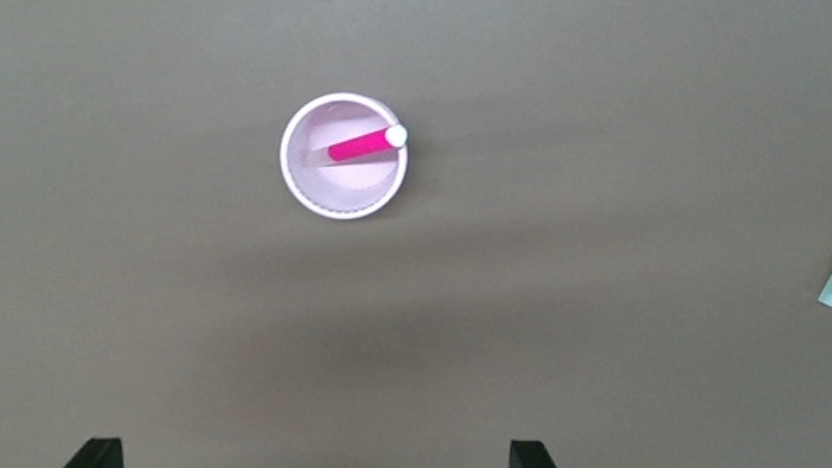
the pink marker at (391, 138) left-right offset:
Right 3.1 centimeters
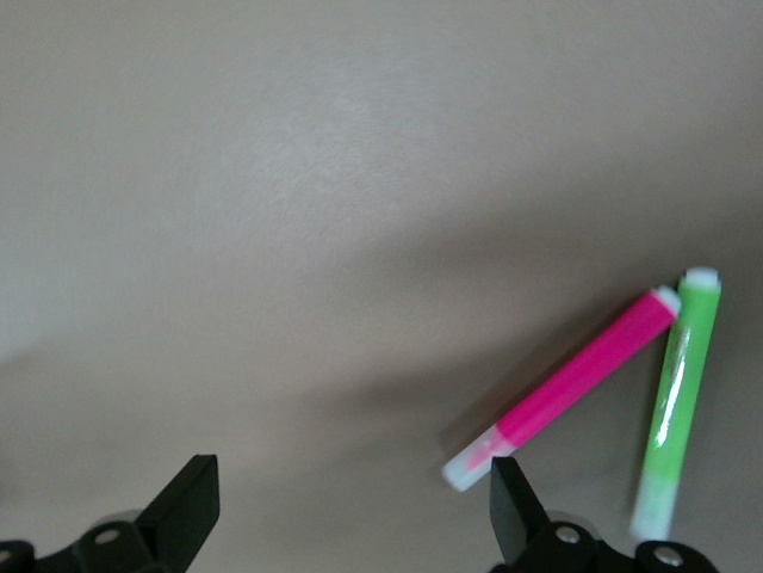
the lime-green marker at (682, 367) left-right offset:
Right 13.8 centimeters
